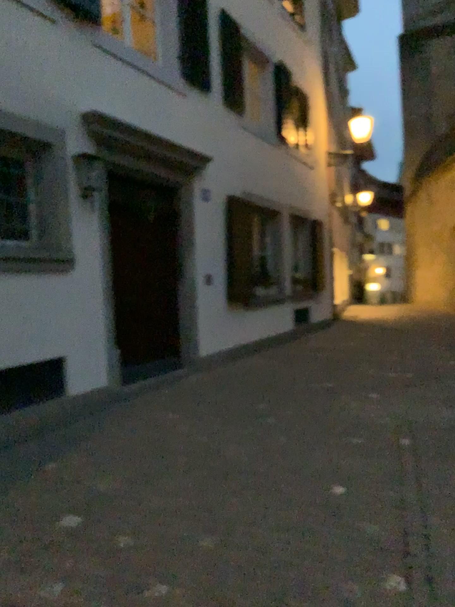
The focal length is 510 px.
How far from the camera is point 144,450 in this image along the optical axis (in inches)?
148

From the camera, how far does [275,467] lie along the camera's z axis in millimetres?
3449

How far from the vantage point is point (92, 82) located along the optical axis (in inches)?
186

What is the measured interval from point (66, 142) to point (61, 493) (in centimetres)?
296

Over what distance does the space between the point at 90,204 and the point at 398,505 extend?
11.6 feet

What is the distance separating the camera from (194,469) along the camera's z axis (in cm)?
341

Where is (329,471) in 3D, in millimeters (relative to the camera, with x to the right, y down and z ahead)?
(676, 1149, 3369)

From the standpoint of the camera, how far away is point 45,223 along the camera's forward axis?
4430 millimetres

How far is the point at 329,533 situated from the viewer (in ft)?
8.56

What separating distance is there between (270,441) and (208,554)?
1.59 metres

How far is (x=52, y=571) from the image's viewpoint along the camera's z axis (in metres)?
2.33

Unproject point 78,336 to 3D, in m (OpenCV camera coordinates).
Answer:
(-1.34, 0.36, 4.64)

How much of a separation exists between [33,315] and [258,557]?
2.76 metres

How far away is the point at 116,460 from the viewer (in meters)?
3.59

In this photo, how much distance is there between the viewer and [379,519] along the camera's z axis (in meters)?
2.74

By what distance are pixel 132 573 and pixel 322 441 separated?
2.03 m

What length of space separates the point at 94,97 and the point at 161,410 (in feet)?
9.73

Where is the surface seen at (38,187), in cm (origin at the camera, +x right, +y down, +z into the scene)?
(-162, -94, 441)
